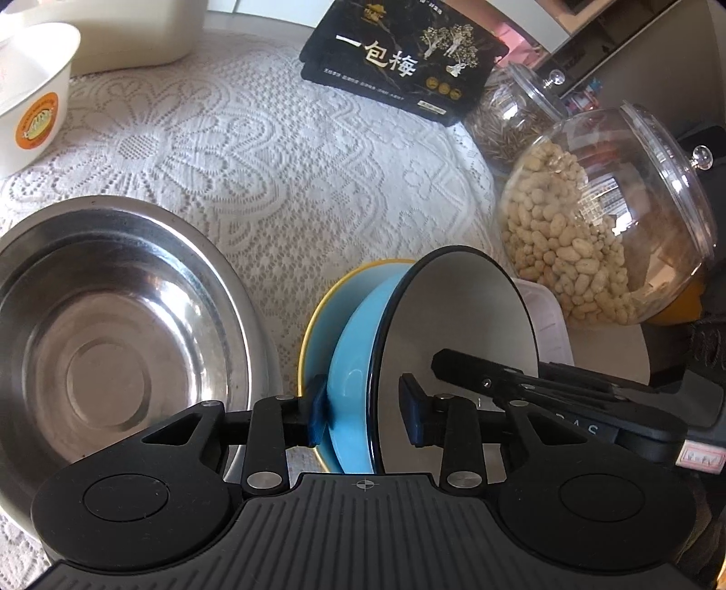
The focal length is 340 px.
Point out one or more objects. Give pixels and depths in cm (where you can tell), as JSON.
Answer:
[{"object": "orange logo", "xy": [37, 122]}, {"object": "peanut jar", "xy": [604, 218], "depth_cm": 29.0}, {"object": "black packet", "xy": [399, 59], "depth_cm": 34.2}, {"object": "blue bowl", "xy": [354, 363]}, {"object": "steel bowl", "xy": [109, 327], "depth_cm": 15.8}, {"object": "gold-rimmed bowl", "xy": [327, 300]}]

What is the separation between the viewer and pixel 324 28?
0.290 meters

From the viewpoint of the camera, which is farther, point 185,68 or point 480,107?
point 480,107

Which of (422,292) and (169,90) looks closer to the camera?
(422,292)

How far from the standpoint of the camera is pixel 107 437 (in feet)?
0.450

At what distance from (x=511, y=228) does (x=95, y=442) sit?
1.407ft

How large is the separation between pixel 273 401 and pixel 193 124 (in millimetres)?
269

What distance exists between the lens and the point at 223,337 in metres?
0.152

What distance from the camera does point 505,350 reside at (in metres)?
0.175

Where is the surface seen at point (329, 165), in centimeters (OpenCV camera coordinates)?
(-3.2, -12.6, 30.1)

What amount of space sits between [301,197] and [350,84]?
20.4cm

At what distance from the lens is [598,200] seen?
11.42 inches

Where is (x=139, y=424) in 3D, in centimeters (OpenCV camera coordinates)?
(-12.6, 7.0, 15.0)

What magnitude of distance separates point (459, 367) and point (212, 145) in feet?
0.841

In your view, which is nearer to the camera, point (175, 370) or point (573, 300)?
point (175, 370)

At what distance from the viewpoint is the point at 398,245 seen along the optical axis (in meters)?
0.302

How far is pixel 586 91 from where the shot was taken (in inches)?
77.38

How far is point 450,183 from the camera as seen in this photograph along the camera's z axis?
1.242 feet
